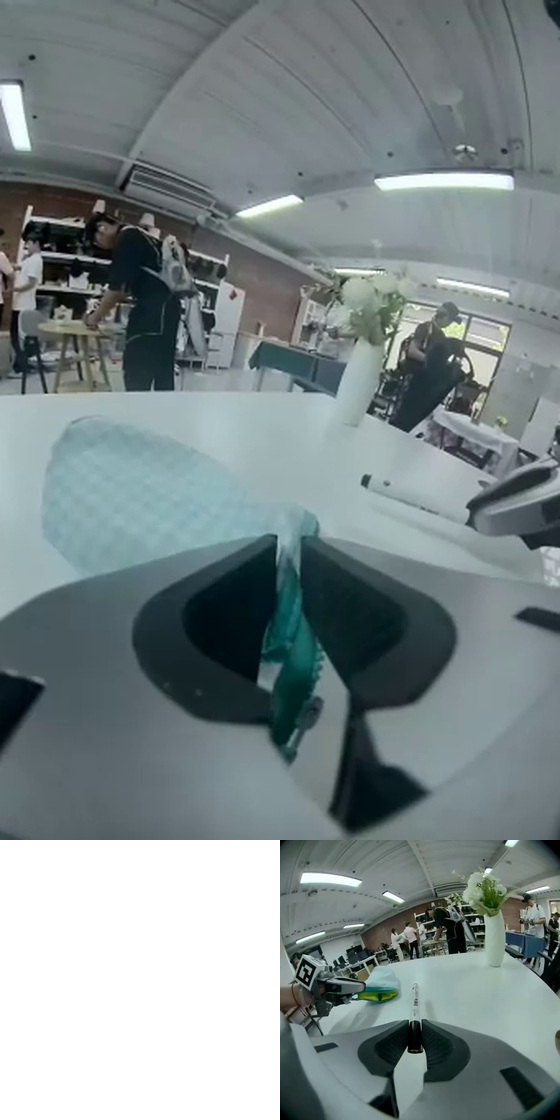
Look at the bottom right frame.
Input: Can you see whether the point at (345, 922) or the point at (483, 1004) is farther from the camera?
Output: point at (345, 922)
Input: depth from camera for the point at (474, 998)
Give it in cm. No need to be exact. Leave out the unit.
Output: 17
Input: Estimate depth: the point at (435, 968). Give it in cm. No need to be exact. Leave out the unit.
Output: 37
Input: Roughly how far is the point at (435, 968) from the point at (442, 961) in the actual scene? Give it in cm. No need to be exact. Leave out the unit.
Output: 8
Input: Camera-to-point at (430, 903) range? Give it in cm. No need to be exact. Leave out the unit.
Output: 323
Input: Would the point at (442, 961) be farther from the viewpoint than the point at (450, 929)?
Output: No
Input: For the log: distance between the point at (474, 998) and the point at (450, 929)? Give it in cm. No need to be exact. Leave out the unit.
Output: 155
